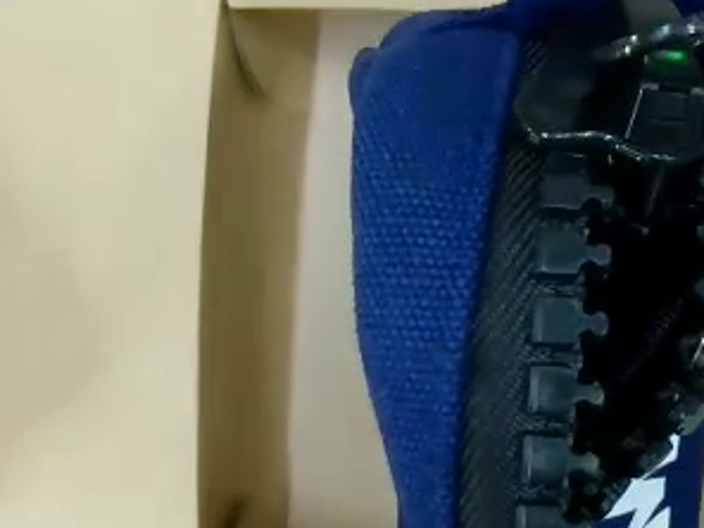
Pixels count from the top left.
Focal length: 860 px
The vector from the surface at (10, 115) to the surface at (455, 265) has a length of 0.286 m.
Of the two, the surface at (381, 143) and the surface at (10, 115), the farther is the surface at (10, 115).
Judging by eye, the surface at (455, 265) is 0.101 m from the camera.
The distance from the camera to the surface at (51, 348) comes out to 0.332 m.
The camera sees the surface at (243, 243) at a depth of 0.322 m.
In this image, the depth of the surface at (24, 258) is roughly 0.336 m.
